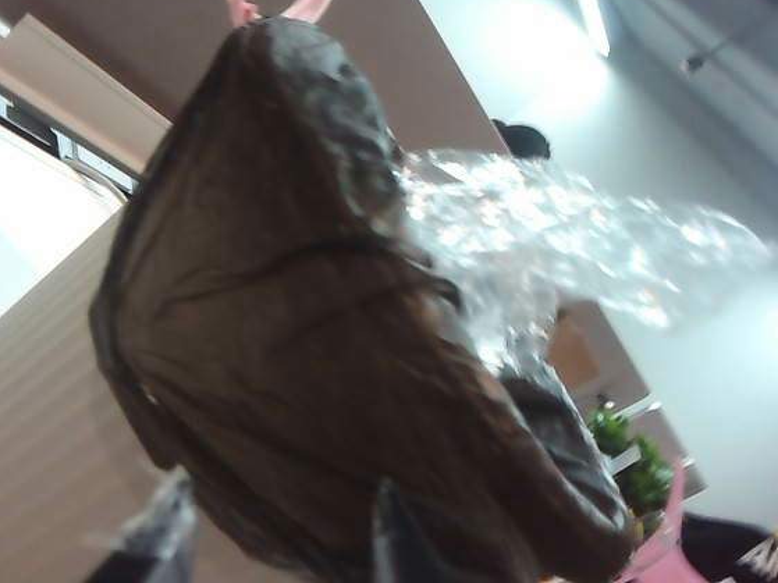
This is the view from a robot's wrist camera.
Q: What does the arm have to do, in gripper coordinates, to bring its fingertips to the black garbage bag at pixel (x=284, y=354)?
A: 7 mm to the left, then 23 mm down, then 64 mm forward
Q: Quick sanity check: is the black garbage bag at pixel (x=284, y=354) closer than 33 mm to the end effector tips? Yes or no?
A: No
